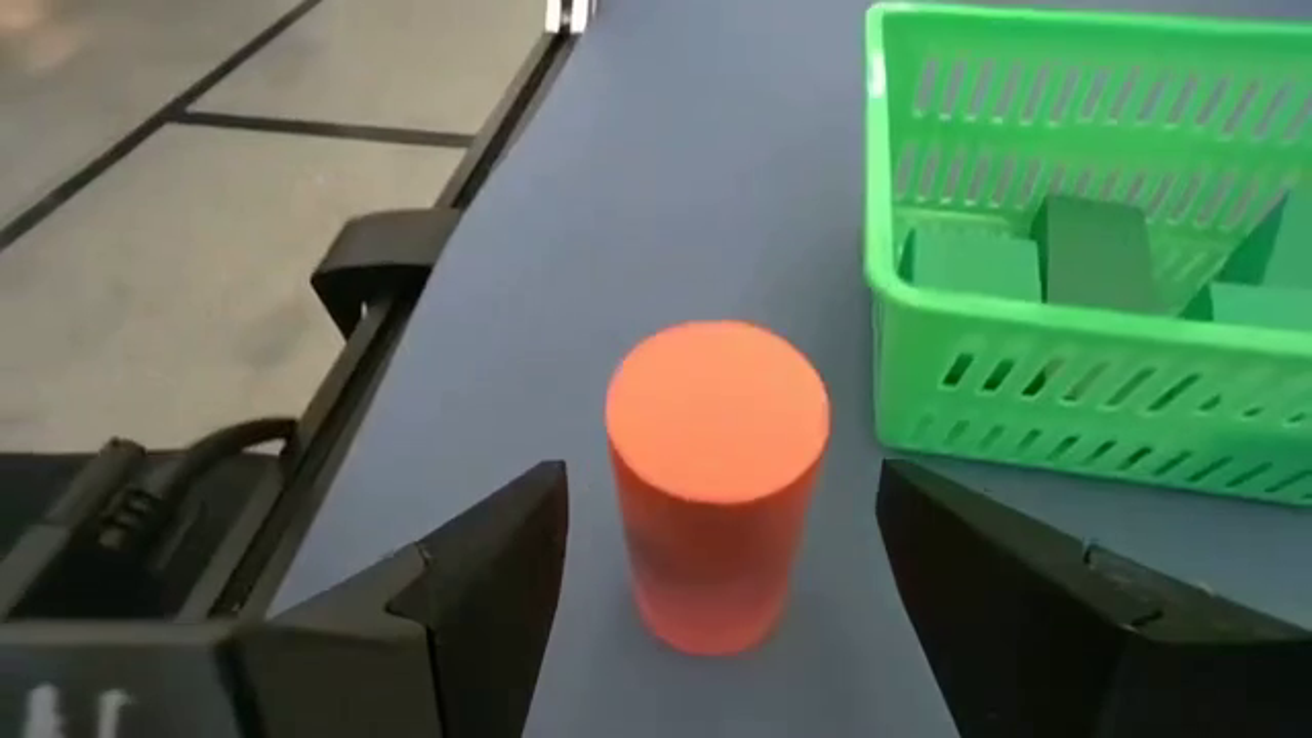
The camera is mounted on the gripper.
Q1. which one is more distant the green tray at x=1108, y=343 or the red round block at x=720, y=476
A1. the green tray

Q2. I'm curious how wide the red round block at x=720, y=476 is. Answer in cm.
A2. 2.4 cm

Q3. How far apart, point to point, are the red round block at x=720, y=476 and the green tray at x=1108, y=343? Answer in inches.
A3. 2.7 in

